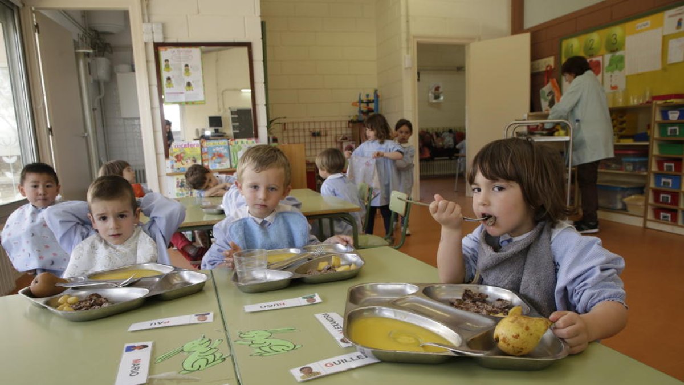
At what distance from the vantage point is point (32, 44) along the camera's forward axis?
3873 millimetres

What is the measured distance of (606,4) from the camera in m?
4.79

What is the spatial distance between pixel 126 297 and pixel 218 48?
359 centimetres

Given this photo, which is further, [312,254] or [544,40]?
[544,40]

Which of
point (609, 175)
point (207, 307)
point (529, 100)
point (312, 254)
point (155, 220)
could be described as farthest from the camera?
point (529, 100)

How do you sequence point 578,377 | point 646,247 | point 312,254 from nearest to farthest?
point 578,377 → point 312,254 → point 646,247

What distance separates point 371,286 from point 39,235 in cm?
187

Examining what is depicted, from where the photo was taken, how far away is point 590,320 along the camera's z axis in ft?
2.62

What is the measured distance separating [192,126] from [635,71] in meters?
4.65

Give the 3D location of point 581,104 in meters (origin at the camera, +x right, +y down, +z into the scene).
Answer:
(2.34, -0.86, 4.16)

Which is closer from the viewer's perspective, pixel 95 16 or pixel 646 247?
pixel 646 247

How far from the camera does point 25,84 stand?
3840 millimetres

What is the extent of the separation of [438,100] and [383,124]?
6.13 m

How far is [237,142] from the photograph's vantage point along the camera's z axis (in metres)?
4.36

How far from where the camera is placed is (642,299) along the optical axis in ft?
8.47

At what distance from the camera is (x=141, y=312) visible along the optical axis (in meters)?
1.02

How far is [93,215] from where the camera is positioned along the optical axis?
150 centimetres

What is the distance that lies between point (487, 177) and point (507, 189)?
5 centimetres

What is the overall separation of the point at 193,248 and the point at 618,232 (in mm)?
3982

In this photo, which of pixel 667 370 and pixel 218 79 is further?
pixel 218 79

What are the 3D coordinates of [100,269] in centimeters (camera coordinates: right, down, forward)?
(-83, 26, 146)

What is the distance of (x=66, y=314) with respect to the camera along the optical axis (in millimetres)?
965

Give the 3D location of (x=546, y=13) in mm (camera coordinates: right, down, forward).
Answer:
(2780, -2429, 5785)
